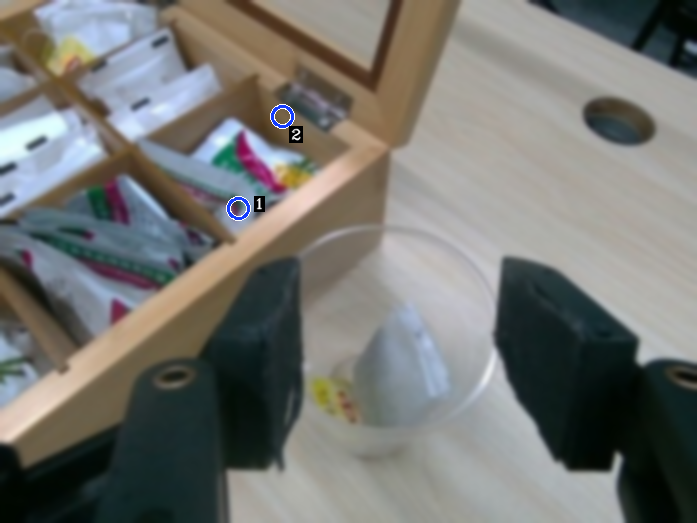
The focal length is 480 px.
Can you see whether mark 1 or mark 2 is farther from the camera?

mark 2

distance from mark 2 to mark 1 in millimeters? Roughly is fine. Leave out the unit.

62

